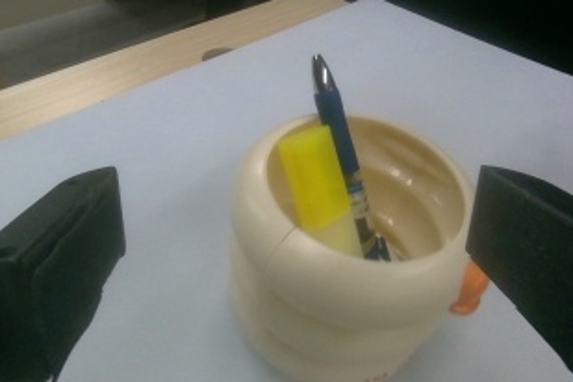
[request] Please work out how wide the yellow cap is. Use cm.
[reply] 2.4 cm
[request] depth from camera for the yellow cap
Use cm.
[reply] 16.9 cm
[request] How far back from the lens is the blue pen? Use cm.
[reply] 17.5 cm
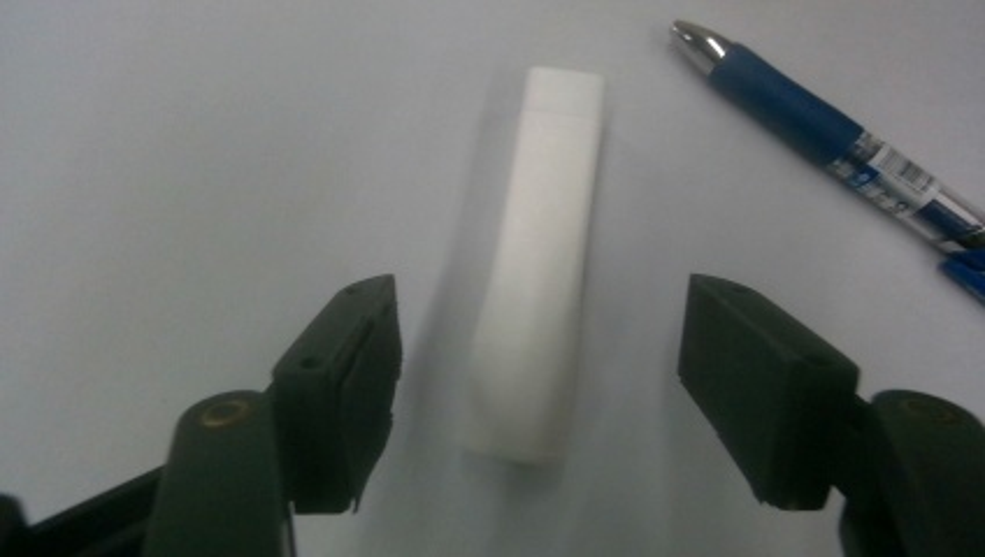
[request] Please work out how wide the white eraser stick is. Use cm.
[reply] 2.0 cm
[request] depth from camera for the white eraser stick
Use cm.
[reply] 10.6 cm
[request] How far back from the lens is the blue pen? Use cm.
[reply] 12.5 cm
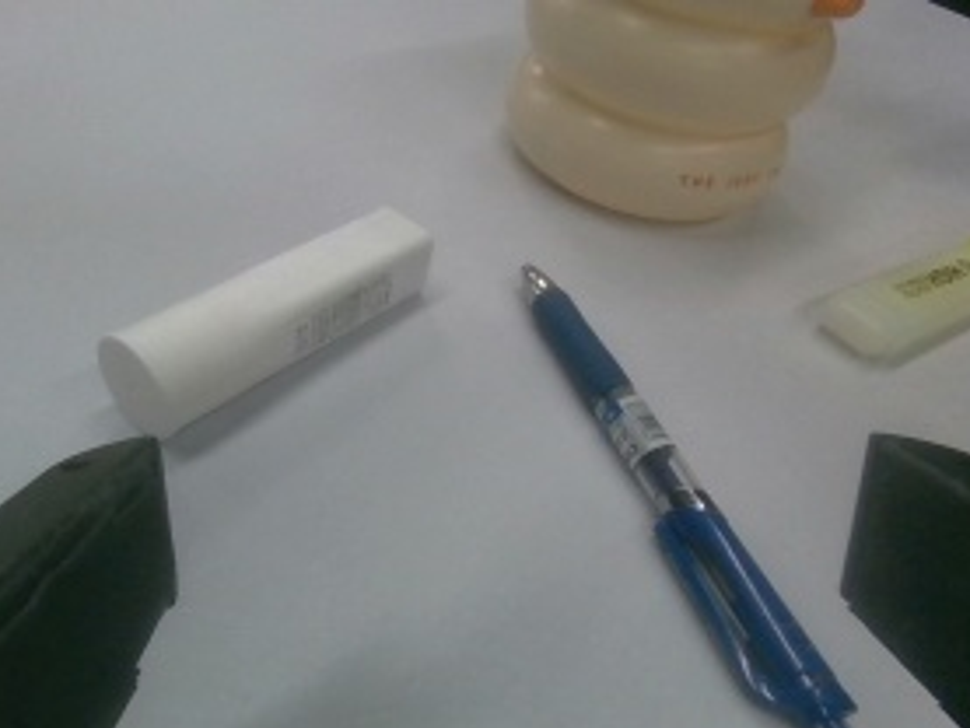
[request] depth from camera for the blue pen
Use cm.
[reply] 14.3 cm
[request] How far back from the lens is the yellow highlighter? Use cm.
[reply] 22.4 cm
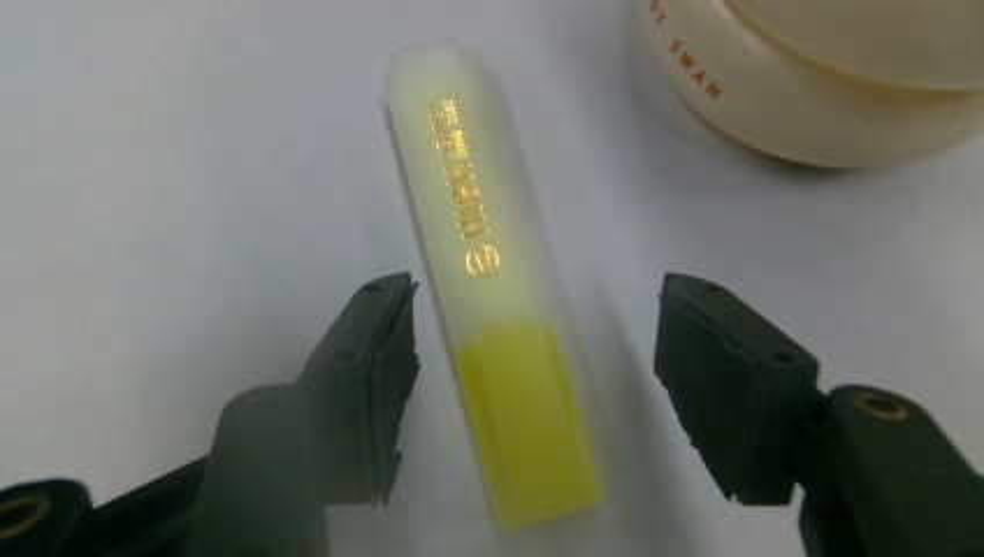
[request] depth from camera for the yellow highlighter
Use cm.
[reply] 12.5 cm
